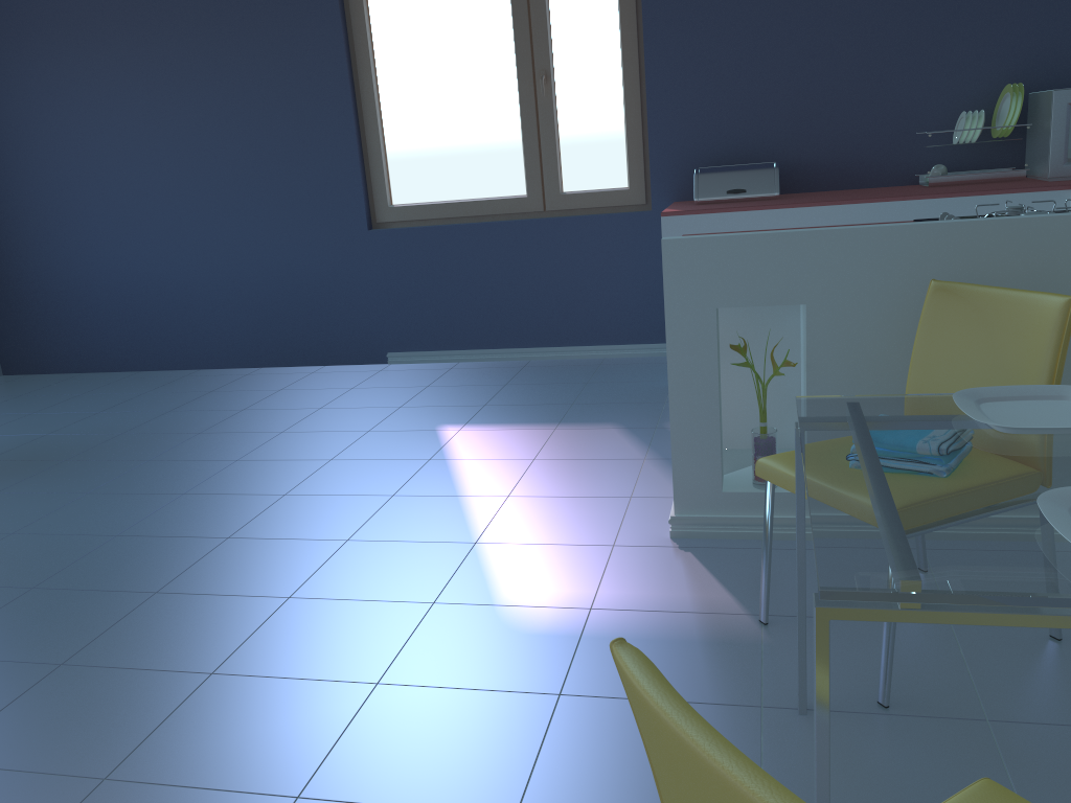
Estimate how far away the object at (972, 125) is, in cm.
391.7
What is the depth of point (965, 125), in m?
3.901
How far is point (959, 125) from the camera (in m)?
3.907
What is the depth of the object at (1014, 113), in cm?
387.3
